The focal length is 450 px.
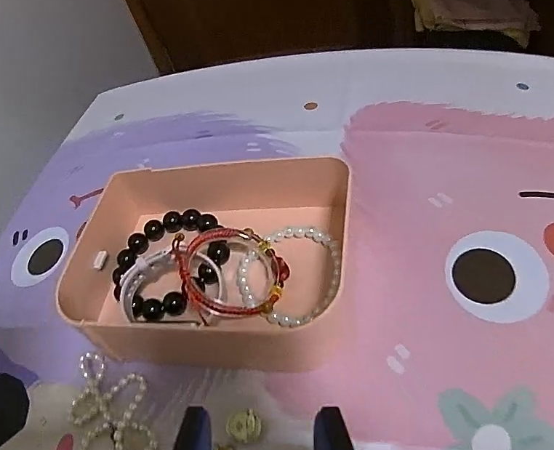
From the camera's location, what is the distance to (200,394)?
238 mm

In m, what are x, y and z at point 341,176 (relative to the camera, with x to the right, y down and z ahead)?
(0.041, -0.032, 0.283)

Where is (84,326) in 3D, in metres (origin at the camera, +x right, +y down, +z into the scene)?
(-0.109, 0.055, 0.230)

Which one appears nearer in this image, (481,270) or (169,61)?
(481,270)

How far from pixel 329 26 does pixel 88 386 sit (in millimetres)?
1410

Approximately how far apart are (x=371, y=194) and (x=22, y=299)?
29.4cm

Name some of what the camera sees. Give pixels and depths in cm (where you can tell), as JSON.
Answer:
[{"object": "pearl bracelet", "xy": [328, 299]}, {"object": "cartoon mat", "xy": [551, 312], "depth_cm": 22.2}, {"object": "black bead bracelet", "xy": [144, 240]}, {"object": "pink tray", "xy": [202, 350], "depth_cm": 23.0}, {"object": "pearl necklace", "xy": [111, 429]}, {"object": "red cord bracelet", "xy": [209, 269]}]

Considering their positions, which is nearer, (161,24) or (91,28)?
(91,28)

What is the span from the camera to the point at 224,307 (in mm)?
242

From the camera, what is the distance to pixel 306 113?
403mm

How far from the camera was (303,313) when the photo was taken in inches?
10.09

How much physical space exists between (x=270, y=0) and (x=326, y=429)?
58.33 inches

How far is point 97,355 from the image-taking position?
268mm

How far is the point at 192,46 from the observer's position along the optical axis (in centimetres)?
151.7

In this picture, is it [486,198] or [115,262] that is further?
[115,262]

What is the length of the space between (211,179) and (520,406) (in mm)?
243

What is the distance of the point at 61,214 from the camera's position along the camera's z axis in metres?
0.392

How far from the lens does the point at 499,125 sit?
1.125 feet
